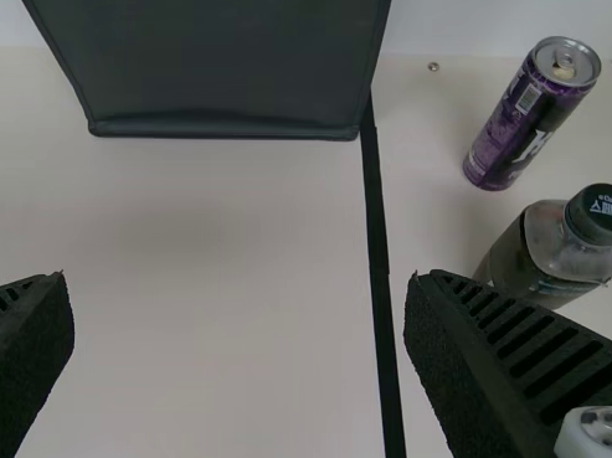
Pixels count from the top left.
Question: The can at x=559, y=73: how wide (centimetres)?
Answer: 5.4 cm.

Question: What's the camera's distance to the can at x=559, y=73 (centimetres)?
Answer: 38.5 cm.

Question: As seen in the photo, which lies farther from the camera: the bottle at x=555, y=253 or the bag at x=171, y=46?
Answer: The bag.

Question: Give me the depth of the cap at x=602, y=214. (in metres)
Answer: 0.313 m.

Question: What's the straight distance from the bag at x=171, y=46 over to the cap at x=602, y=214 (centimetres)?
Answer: 35.7 cm.

